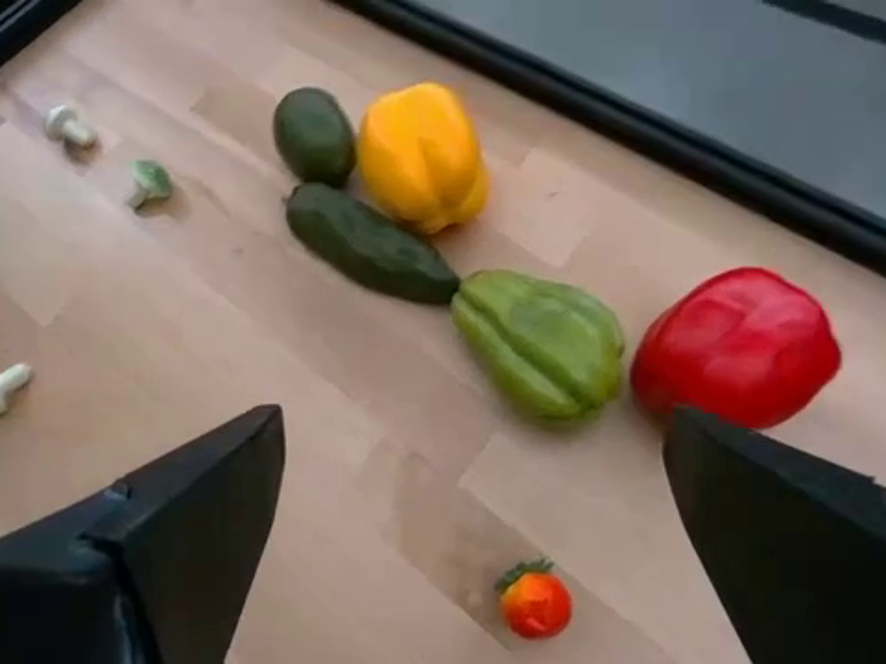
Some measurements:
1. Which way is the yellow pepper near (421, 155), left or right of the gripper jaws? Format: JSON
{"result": "left"}
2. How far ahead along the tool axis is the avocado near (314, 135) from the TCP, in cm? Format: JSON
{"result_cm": 31.1}
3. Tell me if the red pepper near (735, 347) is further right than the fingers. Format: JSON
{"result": true}
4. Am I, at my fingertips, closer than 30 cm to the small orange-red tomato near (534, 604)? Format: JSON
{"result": true}
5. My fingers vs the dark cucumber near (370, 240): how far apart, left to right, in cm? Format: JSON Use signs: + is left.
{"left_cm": 4.2}
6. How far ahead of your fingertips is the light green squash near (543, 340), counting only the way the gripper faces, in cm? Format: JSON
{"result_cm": 18.2}
